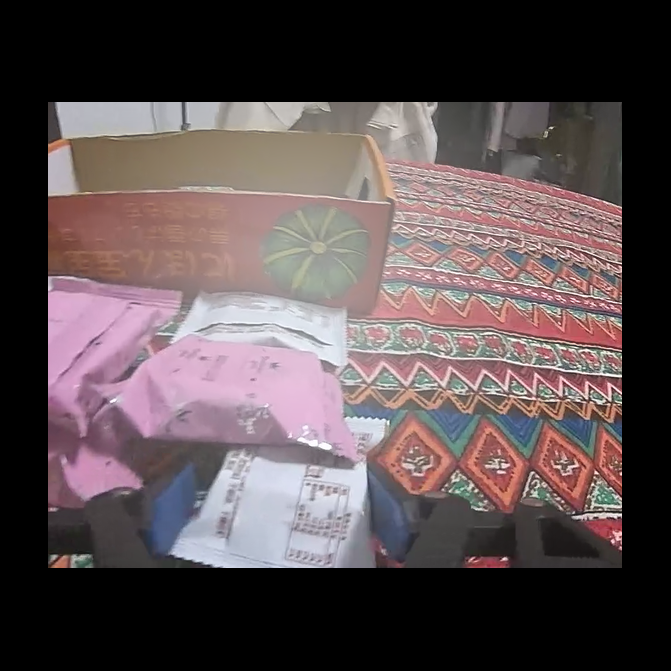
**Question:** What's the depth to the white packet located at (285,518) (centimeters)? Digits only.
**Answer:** 11.3

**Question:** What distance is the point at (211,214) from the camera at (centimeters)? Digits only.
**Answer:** 23.0

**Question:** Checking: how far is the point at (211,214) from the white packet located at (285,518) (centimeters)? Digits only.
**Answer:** 17.1

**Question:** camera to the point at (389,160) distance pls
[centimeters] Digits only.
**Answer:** 63.0

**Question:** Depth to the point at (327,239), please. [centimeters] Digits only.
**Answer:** 23.9

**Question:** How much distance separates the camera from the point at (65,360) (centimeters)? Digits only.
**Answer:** 14.5

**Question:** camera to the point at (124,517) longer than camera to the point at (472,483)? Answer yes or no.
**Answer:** No.

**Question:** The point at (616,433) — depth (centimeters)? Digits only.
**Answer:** 20.3

